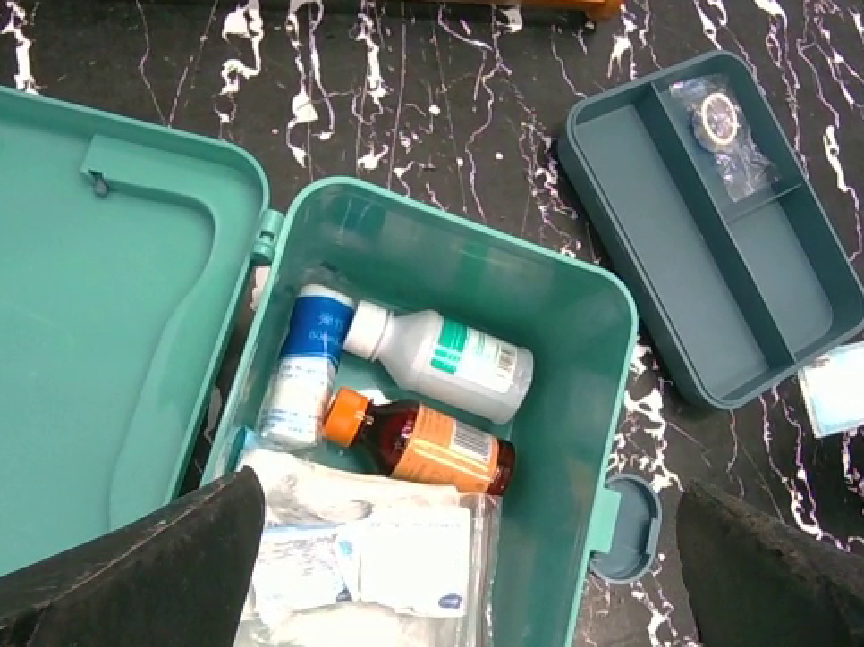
Looking at the gripper camera image, is the white bottle at pixel x=457, y=365 wider than 10cm?
A. No
B. Yes
Answer:
A
Which horizontal direction in the frame leads the orange cap at pixel x=349, y=406 to the teal tray at pixel x=746, y=288?
A. right
B. left
Answer:
A
Horizontal direction for moving the teal tray at pixel x=746, y=288 to the white bottle at pixel x=457, y=365? (left/right)
A. left
B. right
Answer:
A
Which vertical direction in the frame gets the teal tray at pixel x=746, y=288 over to the orange cap at pixel x=349, y=406?
A. up
B. down
Answer:
B
